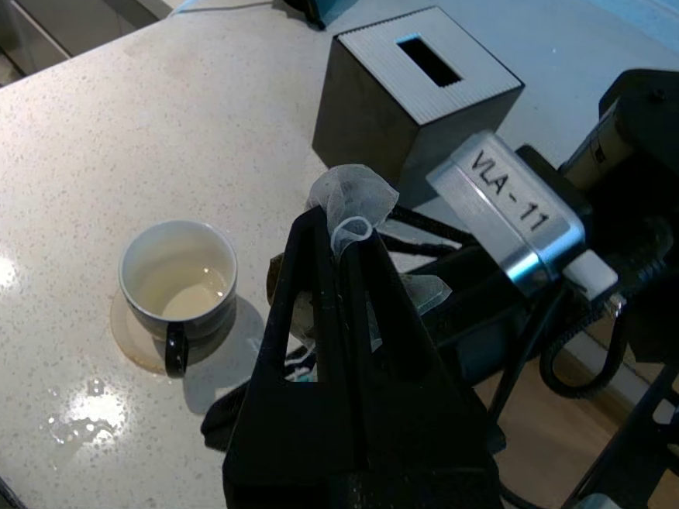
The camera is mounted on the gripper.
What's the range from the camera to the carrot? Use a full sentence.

I can't tell, because I don't see any carrot.

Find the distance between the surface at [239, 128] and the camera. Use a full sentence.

The surface at [239, 128] lies at roughly 585 mm from the camera.

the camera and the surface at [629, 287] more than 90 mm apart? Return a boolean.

true

